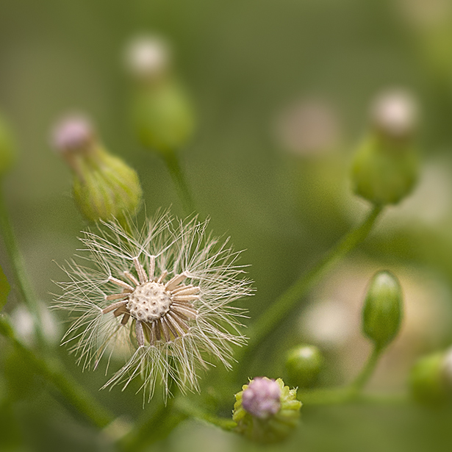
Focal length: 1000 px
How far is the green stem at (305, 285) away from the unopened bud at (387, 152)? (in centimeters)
1.1 cm
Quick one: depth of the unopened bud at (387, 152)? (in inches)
2.8 in
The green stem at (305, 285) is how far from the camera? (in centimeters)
7.0 cm
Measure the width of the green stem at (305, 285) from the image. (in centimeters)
0.1 cm
